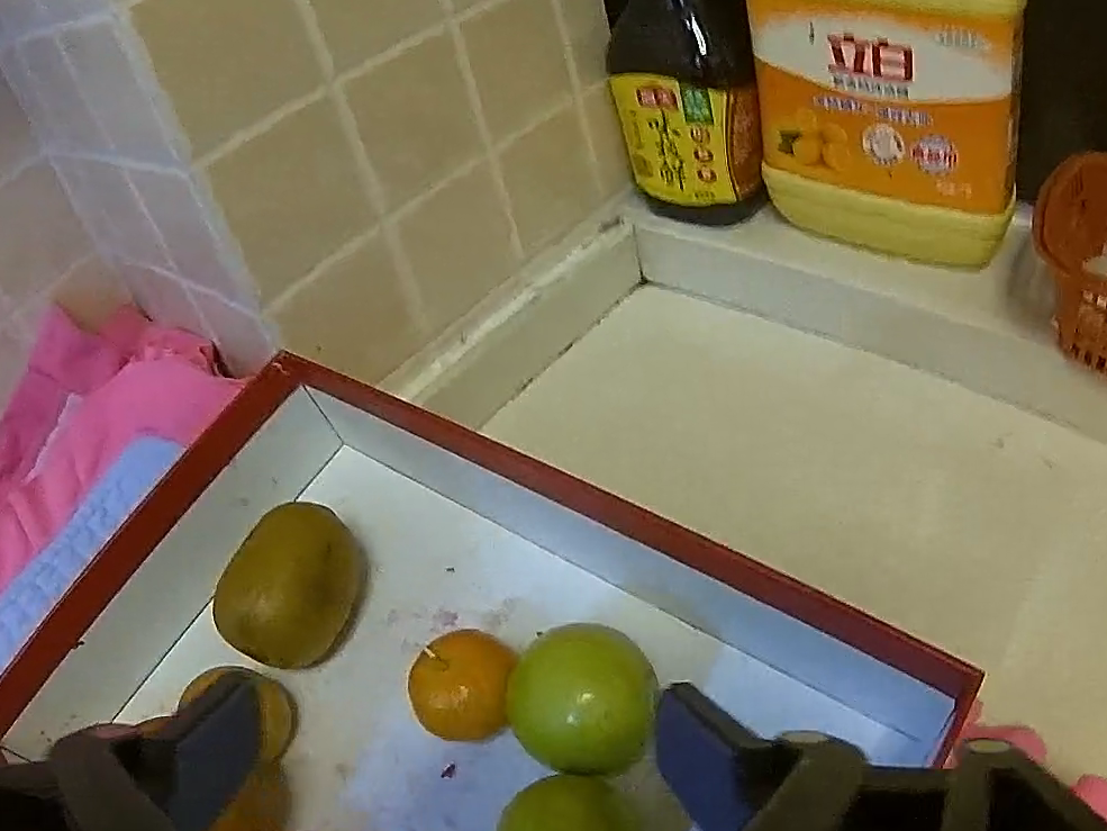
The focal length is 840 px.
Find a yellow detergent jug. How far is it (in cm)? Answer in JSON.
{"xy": [887, 66], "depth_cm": 32.7}
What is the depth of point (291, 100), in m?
0.325
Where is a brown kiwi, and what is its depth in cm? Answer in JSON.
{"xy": [291, 585], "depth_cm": 31.4}
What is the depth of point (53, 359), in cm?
46.7
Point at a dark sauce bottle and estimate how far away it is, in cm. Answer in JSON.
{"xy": [677, 30], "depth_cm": 39.2}
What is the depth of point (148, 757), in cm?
9.8
